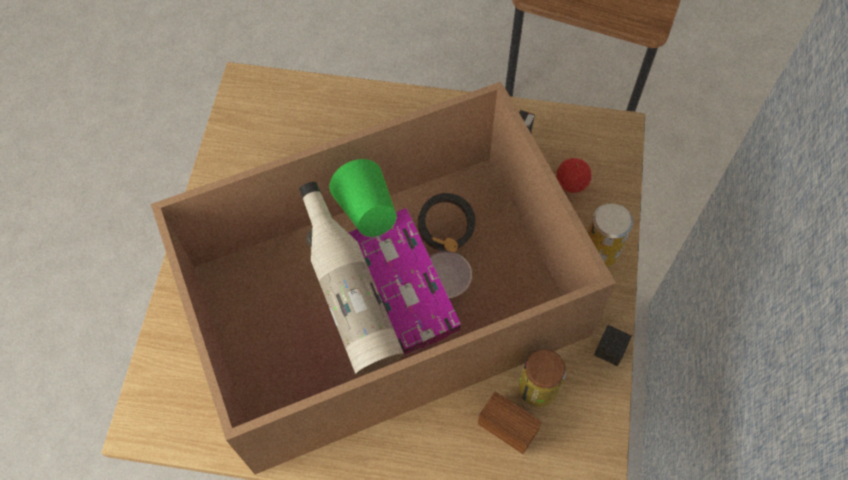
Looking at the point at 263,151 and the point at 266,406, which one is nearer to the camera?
the point at 266,406

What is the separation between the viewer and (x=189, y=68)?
2.876 metres

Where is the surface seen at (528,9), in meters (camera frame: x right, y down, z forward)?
(0.287, -0.633, 2.400)

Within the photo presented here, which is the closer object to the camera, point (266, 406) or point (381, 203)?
point (381, 203)

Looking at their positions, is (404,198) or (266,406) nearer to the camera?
(266,406)

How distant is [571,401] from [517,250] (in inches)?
11.24

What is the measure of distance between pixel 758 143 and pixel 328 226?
844 millimetres

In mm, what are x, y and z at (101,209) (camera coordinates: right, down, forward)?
(-973, -92, 2638)

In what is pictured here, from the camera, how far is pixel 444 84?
9.318 ft

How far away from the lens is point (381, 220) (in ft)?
4.459

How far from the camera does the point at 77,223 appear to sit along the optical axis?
103.02 inches

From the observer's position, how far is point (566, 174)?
1571 mm

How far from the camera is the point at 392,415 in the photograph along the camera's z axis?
1413mm

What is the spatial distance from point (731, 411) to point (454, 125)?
0.715 meters

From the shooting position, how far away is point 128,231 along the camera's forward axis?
2603 millimetres

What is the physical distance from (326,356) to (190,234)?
304mm

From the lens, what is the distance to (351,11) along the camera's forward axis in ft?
9.782

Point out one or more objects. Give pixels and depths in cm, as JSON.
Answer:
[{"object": "cup", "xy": [364, 196], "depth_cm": 134.8}, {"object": "can", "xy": [610, 231], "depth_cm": 144.1}]
